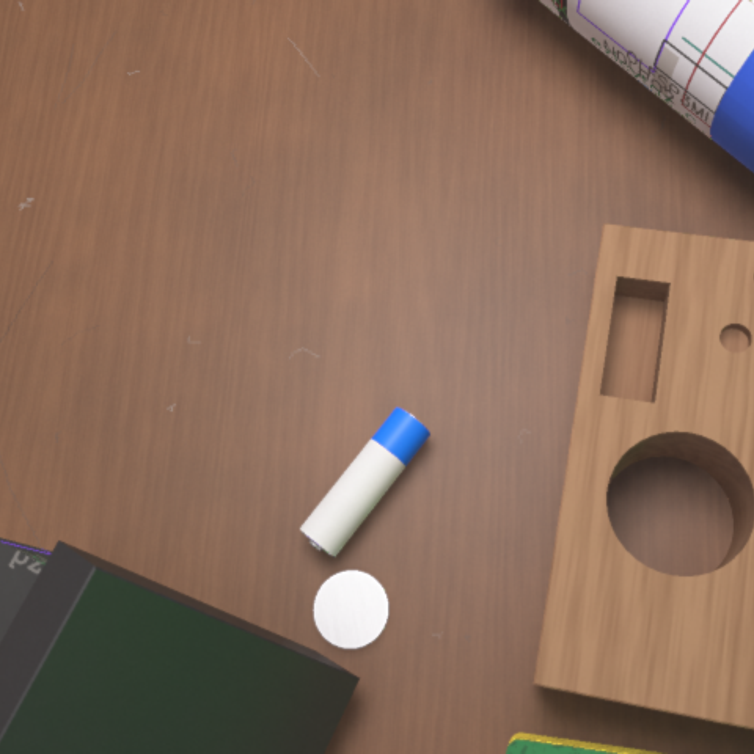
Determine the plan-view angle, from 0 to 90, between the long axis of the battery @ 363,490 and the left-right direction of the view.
51 deg.

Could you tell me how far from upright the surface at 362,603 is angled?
90 deg.

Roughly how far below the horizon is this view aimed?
71 deg.

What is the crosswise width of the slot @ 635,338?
1.6 cm.

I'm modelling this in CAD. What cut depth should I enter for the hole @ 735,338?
0.5 cm.

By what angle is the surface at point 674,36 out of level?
62 deg.

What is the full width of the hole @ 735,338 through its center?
0.9 cm.

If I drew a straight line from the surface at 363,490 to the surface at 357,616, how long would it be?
3.9 cm.

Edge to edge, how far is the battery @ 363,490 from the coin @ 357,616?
0.5 cm.

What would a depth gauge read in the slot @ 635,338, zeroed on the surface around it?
1.5 cm.

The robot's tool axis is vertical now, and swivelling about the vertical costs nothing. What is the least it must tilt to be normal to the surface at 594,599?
0 deg.

